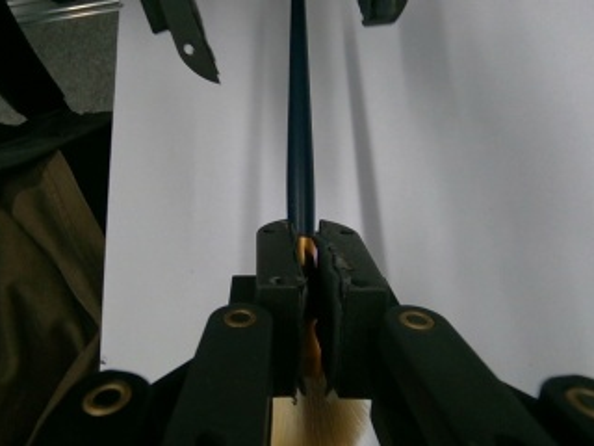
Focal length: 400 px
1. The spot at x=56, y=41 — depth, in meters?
Maybe 1.021 meters.
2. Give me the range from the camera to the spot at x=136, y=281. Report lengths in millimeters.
About 187 millimeters.
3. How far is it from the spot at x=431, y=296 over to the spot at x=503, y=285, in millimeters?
It comes to 29 millimeters.
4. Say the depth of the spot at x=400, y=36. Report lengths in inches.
Somewhere near 8.2 inches.
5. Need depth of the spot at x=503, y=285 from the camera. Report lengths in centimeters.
Depth: 17.2 centimeters.
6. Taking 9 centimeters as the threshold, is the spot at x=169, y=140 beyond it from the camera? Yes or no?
Yes
